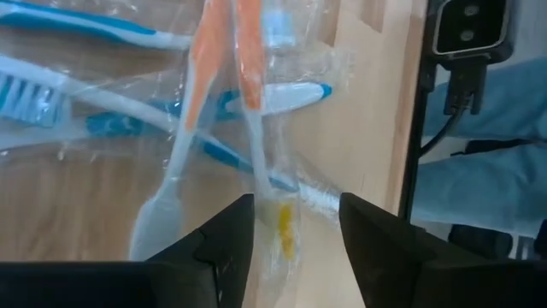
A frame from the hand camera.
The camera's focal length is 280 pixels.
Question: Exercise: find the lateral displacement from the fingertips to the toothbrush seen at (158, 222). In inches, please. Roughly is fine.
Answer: Left: 2 in.

